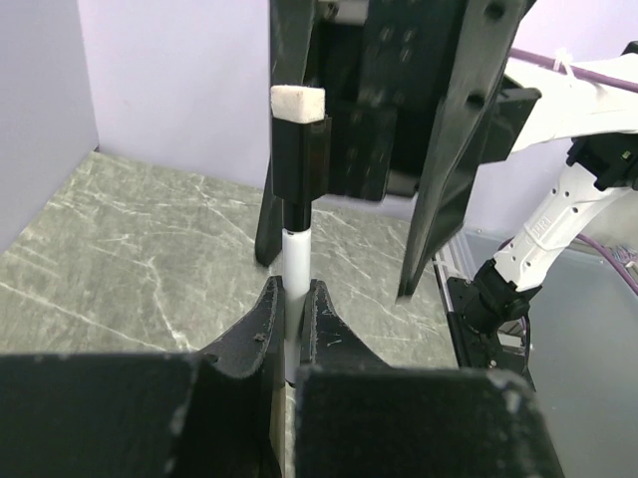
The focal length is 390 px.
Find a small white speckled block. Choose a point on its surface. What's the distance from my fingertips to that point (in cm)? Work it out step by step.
Where the fingertips would meet: at (302, 287), depth ~ 14.9 cm
Small white speckled block: at (300, 105), depth ~ 9.8 cm
Forward = object depth - fingertip depth = 9.8 - 14.9 = -5.1 cm
Right of the fingertips ~ 0.2 cm
Down from the fingertips ~ -5.2 cm
Straight-line distance = sqrt(forward**2 + right**2 + down**2) = sqrt((-5.1)**2 + 0.2**2 + (-5.2)**2) = 7.3 cm
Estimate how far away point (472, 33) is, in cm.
14.6
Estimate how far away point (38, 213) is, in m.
0.622
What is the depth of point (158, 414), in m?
0.031
